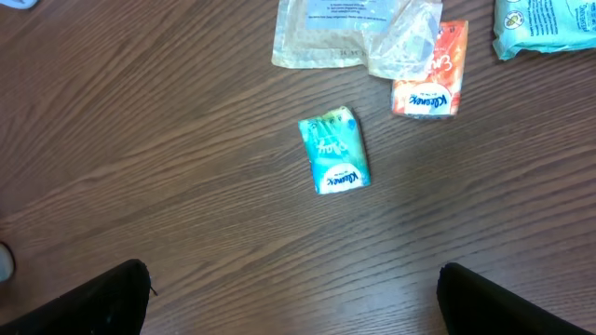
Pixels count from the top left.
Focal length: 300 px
Query: I'm trying to figure out where the teal tissue pack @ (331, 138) is compared to the tips of the gripper fingers. Can you give me x, y, z in inches? The axes follow the camera: x right, y down, z forward.
Result: (1.3, -2.3, 6.8)
